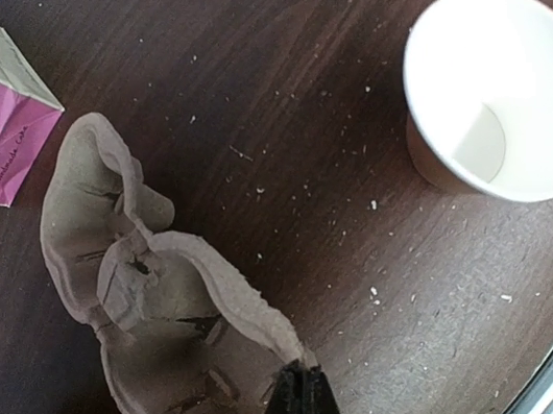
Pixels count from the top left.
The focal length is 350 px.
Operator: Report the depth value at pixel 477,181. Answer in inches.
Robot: Around 4.1 inches
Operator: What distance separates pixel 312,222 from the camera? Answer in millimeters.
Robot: Around 206 millimeters
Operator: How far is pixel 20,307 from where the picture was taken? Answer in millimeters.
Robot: Around 261 millimeters
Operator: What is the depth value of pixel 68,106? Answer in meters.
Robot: Around 0.261 meters
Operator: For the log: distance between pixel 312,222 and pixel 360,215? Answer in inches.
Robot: Around 1.1 inches
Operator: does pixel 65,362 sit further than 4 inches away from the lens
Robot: Yes
